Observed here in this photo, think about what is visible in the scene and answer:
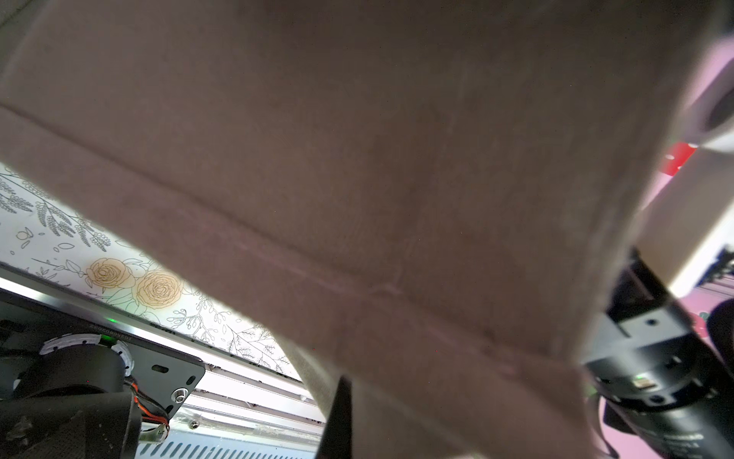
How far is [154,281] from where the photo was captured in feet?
0.824

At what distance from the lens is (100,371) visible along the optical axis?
221 millimetres

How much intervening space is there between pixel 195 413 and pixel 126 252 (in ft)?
0.655

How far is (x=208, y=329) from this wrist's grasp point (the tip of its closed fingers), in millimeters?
263

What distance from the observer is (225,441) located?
338 mm

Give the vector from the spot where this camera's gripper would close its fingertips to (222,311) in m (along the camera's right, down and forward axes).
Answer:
(-0.156, 0.028, 0.200)

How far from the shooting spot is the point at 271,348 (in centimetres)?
34.3

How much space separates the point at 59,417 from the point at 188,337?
0.327 ft

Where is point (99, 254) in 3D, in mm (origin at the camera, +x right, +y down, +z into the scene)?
(-226, 13, 224)

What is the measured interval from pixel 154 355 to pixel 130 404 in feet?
0.137

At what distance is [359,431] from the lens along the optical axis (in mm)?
67

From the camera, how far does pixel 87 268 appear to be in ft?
0.728

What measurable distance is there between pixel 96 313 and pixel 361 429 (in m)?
0.289

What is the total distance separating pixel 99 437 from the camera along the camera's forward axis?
21.7cm

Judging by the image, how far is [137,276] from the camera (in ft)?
0.796

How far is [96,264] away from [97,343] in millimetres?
69

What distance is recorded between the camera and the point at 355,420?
0.070 m

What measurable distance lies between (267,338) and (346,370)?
0.299m

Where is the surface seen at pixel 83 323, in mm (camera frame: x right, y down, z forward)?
(-243, 70, 226)

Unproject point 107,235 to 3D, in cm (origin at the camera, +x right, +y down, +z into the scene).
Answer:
(-21.9, -0.3, 22.3)
